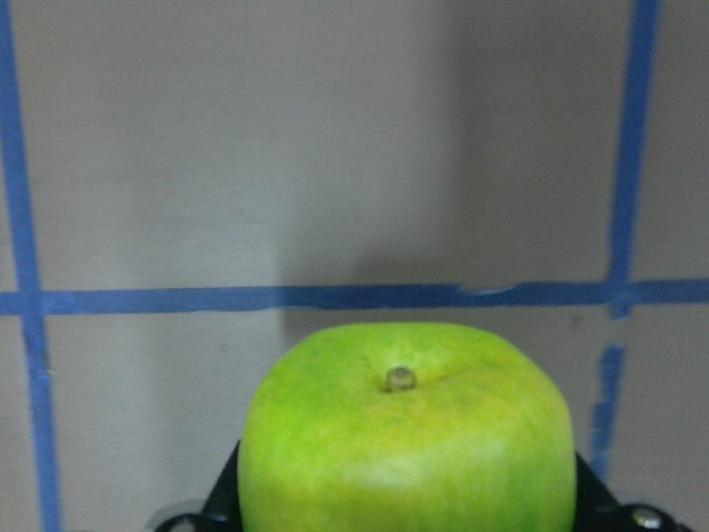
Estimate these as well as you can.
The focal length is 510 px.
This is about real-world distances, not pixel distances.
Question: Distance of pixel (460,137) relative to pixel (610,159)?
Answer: Around 0.056 m.

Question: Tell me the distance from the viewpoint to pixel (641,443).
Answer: Around 0.210 m.

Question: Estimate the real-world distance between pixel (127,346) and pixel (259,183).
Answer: Around 0.084 m.

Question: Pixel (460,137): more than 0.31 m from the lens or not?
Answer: No.

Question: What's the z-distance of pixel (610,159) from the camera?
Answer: Around 0.187 m.

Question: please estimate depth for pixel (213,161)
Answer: Around 0.189 m.

